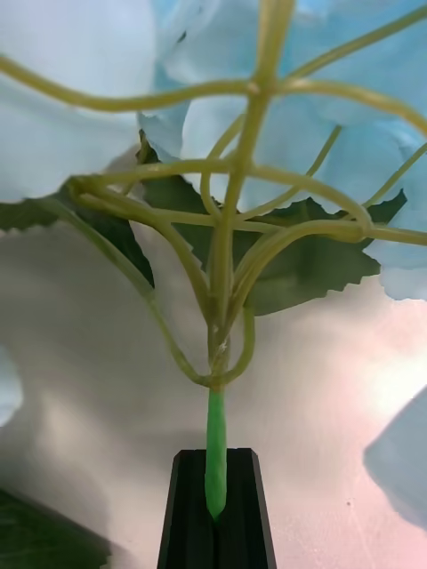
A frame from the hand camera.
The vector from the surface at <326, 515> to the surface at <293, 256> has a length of three inches.
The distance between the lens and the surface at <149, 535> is four inches.
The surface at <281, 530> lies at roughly four inches from the camera.
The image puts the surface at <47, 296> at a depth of four inches.
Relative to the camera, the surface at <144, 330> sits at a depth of four inches.
